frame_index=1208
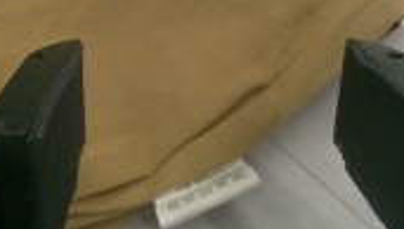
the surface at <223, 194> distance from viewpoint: 14.1 centimeters.
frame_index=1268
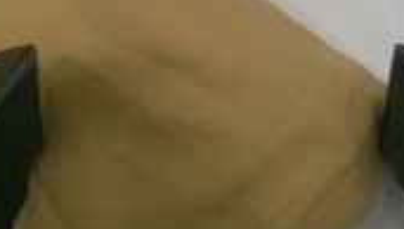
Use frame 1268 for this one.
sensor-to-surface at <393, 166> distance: 9.2 centimeters.
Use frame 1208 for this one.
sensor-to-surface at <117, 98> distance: 16.0 centimeters.
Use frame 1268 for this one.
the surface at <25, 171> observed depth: 8.6 centimeters.
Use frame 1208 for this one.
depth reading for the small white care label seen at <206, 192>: 14.3 centimeters.
